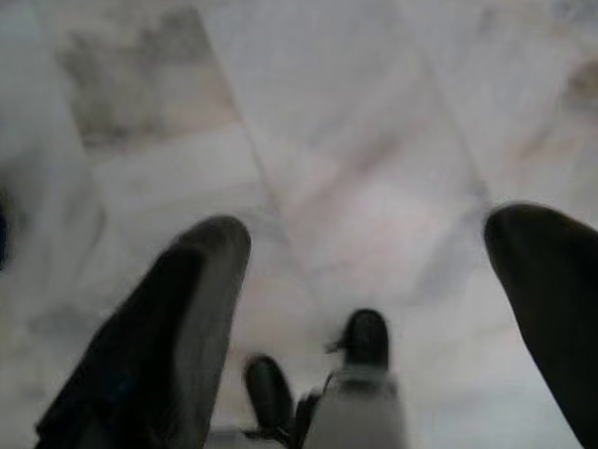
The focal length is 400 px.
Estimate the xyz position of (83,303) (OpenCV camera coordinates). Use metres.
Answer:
(-0.389, 0.142, 0.725)

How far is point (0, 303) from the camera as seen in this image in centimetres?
77.7

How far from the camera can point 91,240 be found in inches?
29.74

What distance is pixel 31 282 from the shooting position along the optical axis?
775 millimetres

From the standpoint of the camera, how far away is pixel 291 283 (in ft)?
2.11

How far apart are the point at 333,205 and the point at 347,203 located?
2.3 centimetres

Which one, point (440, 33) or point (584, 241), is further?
point (440, 33)

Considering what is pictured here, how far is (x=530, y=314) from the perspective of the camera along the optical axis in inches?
3.29

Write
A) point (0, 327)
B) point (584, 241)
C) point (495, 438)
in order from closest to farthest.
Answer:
point (584, 241) → point (495, 438) → point (0, 327)

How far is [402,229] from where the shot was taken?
2.046ft

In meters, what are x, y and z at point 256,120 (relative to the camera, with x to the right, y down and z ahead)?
(-0.072, -0.179, 0.684)

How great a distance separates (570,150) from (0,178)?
3.560ft

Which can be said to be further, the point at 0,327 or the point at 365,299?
the point at 0,327

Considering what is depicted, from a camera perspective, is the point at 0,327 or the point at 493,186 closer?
the point at 493,186

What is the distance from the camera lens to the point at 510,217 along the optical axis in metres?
0.09

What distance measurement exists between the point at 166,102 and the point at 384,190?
0.43m

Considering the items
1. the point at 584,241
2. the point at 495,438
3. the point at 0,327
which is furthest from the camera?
the point at 0,327

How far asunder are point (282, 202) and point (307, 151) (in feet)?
0.31

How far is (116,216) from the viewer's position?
745mm

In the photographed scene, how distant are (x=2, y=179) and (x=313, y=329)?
741mm

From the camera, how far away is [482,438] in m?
0.59

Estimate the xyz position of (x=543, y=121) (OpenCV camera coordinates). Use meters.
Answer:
(0.381, -0.161, 0.607)

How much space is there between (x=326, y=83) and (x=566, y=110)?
379mm
